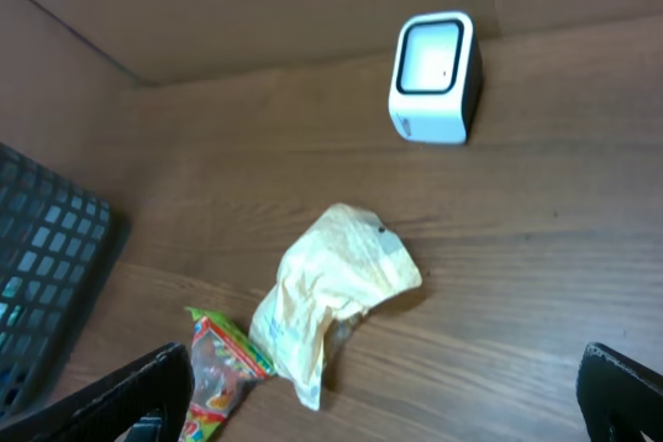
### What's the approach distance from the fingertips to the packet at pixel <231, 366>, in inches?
9.6 in

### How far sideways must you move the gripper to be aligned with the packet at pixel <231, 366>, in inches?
left 6.4 in

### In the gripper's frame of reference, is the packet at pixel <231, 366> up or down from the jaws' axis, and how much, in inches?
down 9.7 in

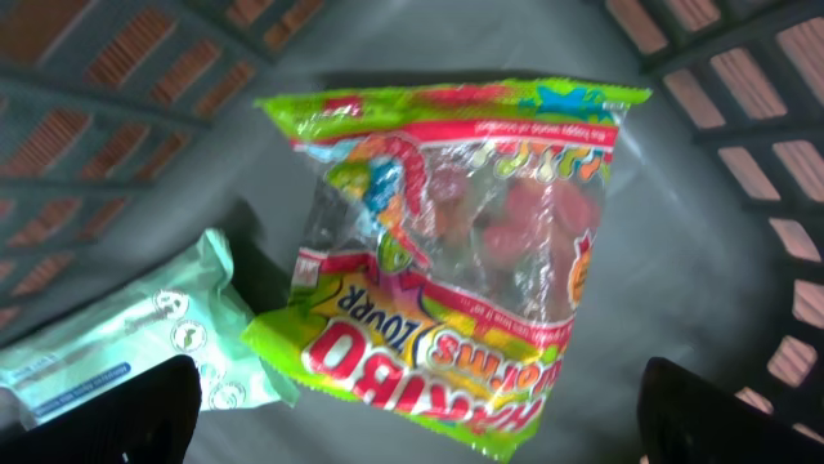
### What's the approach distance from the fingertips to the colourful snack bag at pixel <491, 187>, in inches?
2.8 in

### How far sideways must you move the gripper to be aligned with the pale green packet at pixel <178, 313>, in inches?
left 3.7 in

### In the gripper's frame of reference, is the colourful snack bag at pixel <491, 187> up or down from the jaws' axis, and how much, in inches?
up 0.8 in

